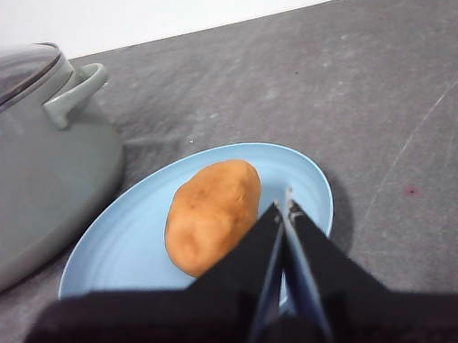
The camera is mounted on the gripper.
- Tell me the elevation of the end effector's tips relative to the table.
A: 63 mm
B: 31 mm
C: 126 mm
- C
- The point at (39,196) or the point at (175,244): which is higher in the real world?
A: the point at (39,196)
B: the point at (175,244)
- A
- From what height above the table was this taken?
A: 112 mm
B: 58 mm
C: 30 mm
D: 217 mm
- D
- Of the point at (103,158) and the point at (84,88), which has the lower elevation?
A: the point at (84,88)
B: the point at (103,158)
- B
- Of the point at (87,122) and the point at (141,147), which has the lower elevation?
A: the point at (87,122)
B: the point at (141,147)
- B
